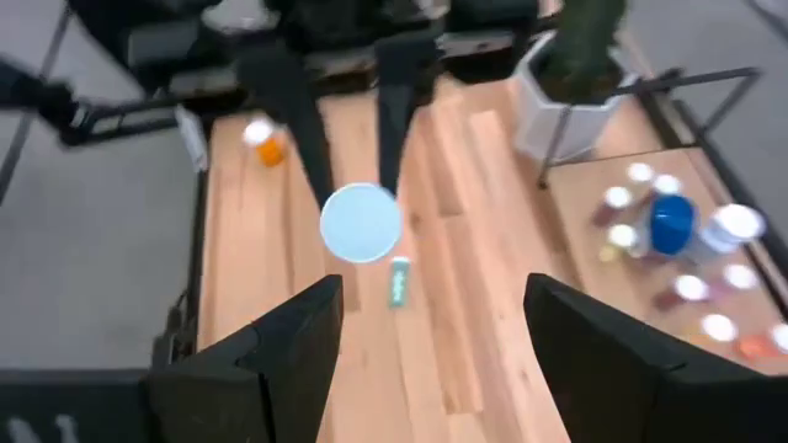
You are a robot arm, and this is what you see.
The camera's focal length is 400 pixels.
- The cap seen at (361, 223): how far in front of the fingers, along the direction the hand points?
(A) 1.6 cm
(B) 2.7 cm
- B
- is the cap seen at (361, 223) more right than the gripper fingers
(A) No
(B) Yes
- A
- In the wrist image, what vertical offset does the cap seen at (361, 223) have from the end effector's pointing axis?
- Up by 0.9 cm.
